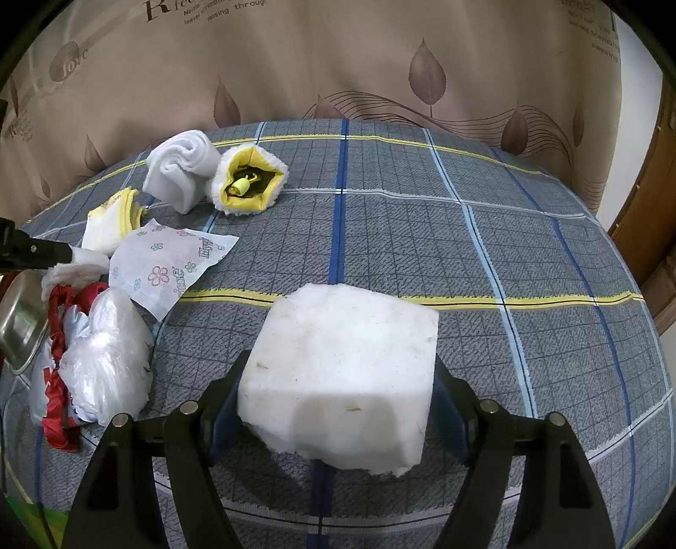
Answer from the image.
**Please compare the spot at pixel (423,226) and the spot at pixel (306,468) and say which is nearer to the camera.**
Between the spot at pixel (423,226) and the spot at pixel (306,468), the lens is nearest to the spot at pixel (306,468).

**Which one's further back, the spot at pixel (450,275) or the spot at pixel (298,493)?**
Out of the spot at pixel (450,275) and the spot at pixel (298,493), the one further from the camera is the spot at pixel (450,275).

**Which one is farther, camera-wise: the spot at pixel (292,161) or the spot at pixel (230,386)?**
Out of the spot at pixel (292,161) and the spot at pixel (230,386), the one further from the camera is the spot at pixel (292,161).

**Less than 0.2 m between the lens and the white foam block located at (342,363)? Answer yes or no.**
yes

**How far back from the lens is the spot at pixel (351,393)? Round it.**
The spot at pixel (351,393) has a depth from the camera of 0.09 m.

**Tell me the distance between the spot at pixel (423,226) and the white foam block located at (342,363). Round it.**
The Euclidean distance from the spot at pixel (423,226) to the white foam block located at (342,363) measures 0.13 m.

